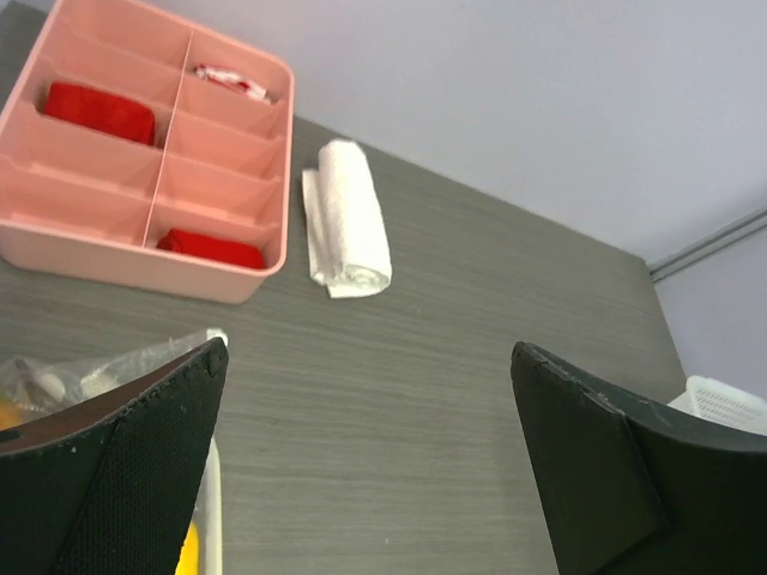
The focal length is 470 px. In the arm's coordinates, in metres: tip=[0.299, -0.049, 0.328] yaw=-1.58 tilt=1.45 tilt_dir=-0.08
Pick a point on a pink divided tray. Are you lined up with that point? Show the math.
Pink divided tray: pixel (91, 198)
Going straight down, the gripper lands at: (197, 490)
Error right in the image ~ -0.138 m
Error up in the image ~ 0.215 m
Image right, in the arm's axes = (cos(yaw), sin(yaw)) = (cos(-1.58), sin(-1.58)) = (-0.009, -1.000)
Image up, in the arm's axes = (-sin(yaw), cos(yaw)) = (1.000, -0.009)
Move = error right * image right + error up * image up = -0.138 * (-0.009, -1.000) + 0.215 * (1.000, -0.009) = (0.216, 0.136) m
Goal = tip + move = (0.299, -0.049) + (0.216, 0.136) = (0.515, 0.087) m
Length of the move = sqrt(0.216**2 + 0.136**2) = 0.255 m
Lined up (within 0.02 m)? 0.255 >= 0.02, so no
